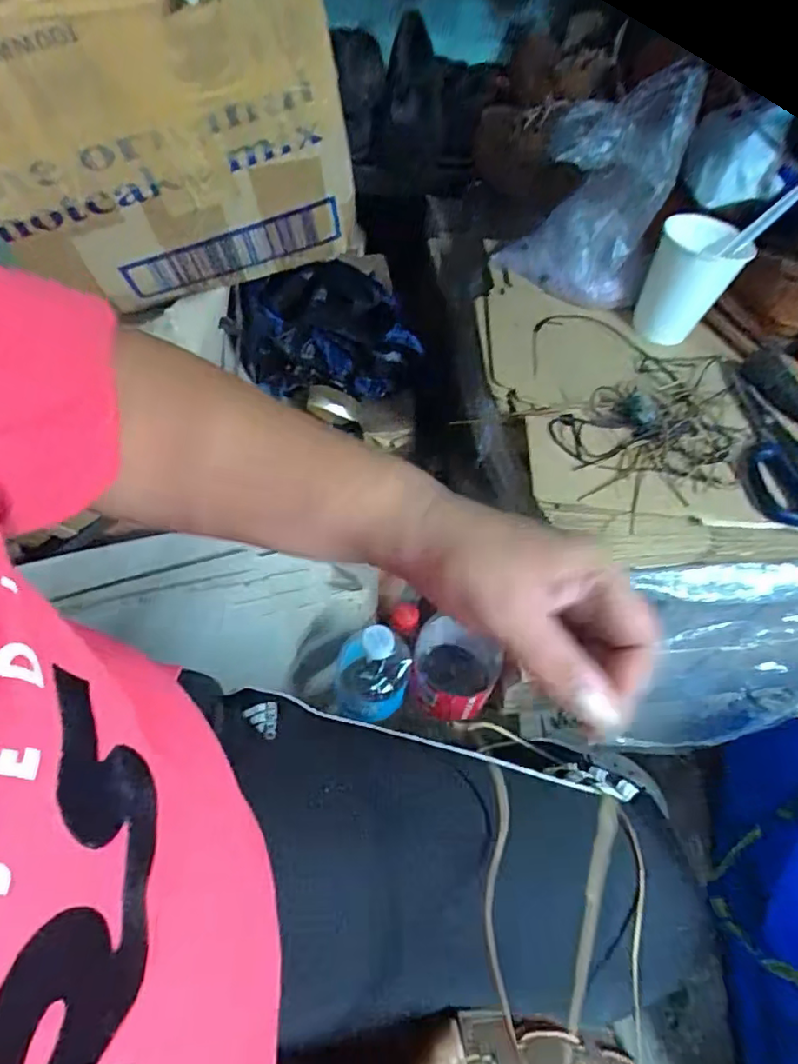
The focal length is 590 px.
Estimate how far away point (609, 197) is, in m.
0.46
